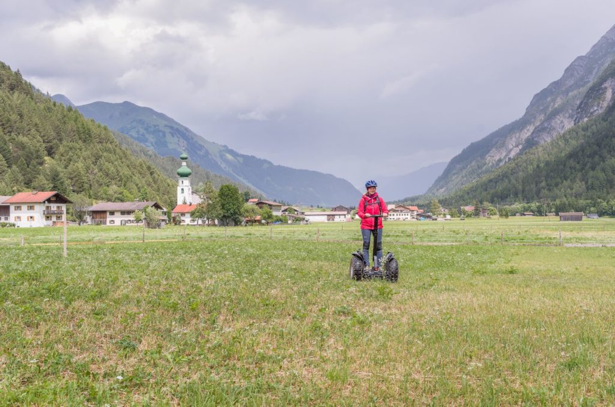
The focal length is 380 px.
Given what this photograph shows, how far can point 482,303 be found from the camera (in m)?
10.9

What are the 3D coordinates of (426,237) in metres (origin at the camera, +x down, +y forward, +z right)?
(5.13, 57.50, 17.79)

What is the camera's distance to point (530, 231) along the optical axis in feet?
242

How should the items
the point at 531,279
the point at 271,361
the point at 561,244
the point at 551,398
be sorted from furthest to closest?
the point at 561,244
the point at 531,279
the point at 271,361
the point at 551,398

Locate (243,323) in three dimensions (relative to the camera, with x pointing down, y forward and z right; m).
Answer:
(2.74, 8.74, -1.46)

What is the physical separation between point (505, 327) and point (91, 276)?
12846 millimetres

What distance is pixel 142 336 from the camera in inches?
301

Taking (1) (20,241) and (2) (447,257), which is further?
(1) (20,241)

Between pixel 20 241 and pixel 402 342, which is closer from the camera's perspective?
pixel 402 342

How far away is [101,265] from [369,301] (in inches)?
490

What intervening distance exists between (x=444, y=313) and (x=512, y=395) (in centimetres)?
441

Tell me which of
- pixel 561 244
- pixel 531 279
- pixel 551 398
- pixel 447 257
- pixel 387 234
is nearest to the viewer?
pixel 551 398

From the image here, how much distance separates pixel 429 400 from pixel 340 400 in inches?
48.3

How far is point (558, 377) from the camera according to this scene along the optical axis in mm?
5910

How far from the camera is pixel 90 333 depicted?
25.0ft

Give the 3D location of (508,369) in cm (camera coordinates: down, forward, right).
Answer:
(272, 630, 330)

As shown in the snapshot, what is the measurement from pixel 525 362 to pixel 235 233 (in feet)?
216

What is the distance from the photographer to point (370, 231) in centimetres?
1484

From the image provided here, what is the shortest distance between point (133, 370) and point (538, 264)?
23.9m

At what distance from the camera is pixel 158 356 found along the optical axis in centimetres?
655

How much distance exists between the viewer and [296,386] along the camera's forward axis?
5.67 meters

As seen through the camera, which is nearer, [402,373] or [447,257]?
[402,373]

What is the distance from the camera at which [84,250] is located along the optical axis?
27.3 meters
